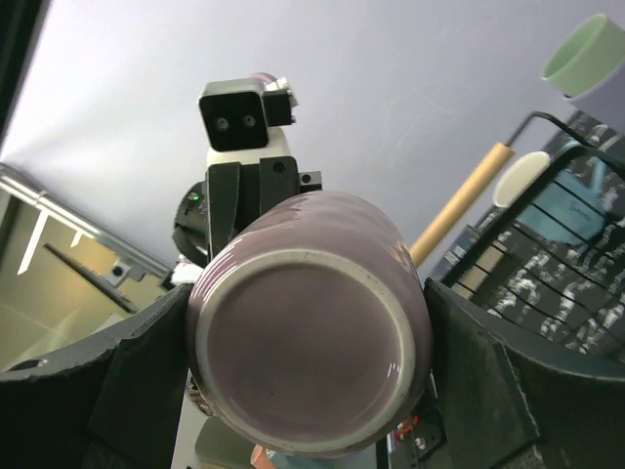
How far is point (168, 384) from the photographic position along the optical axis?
0.355ft

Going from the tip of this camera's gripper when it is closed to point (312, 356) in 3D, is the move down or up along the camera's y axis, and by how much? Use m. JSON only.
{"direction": "down", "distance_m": 0.018}

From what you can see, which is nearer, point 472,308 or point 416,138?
point 472,308

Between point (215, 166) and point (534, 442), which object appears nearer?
point (534, 442)

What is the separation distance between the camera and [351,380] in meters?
0.121

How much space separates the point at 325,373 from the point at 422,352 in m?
0.031

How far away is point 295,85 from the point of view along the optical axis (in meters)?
0.730

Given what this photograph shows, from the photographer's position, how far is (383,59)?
0.695 metres

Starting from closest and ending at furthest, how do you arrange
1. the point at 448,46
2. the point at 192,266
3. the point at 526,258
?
the point at 192,266 < the point at 526,258 < the point at 448,46

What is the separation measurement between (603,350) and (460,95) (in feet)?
1.637

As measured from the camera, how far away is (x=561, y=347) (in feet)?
0.271

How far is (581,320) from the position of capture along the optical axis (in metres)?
0.415

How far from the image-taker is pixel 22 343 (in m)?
1.417

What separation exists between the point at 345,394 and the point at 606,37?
0.473 metres

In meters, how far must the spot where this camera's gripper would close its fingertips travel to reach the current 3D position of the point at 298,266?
0.042

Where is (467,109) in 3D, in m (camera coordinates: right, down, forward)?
(0.282, -0.240, 0.710)

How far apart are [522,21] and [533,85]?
0.359ft

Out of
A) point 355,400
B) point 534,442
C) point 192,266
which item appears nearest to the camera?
point 534,442

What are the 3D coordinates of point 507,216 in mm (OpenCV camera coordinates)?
(184, -21, 367)

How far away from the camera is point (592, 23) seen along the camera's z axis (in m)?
0.421

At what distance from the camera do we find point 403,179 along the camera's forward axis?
0.773 metres

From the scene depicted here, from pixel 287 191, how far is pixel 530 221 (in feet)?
1.211

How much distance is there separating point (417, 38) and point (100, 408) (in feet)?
2.464

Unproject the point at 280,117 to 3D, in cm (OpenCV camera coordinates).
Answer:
(-2.4, -8.2, 25.9)

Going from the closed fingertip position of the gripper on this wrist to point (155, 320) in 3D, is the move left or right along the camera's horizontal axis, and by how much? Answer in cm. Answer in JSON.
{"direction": "left", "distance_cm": 4.1}

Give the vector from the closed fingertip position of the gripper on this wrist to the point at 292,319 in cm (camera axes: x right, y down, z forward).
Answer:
(-0.6, 0.5, -3.3)

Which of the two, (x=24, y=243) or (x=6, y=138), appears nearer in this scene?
(x=6, y=138)
